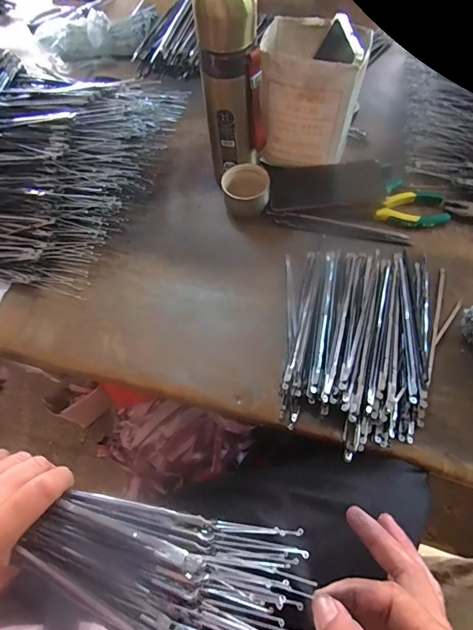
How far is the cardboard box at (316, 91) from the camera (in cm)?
50.3
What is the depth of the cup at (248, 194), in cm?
51.6
